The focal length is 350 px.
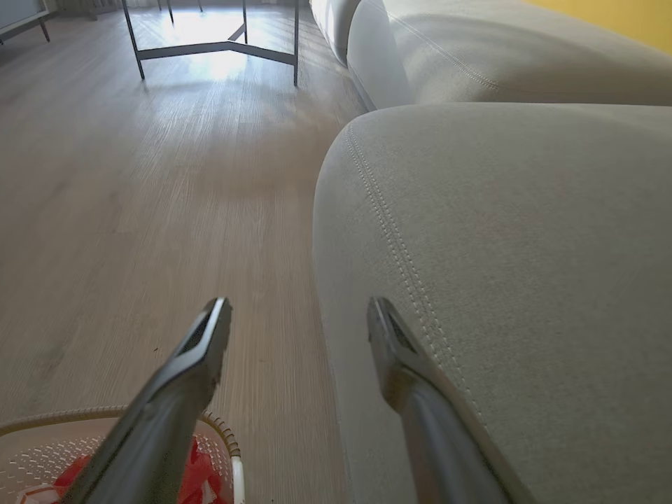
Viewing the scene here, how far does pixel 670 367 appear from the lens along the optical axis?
0.205m

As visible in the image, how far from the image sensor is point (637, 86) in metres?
0.611

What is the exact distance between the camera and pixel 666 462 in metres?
0.176

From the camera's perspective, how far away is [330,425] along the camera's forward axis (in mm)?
523

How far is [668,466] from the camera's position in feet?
0.574

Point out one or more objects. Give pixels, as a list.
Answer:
- floor [24,210]
- sofa [549,280]
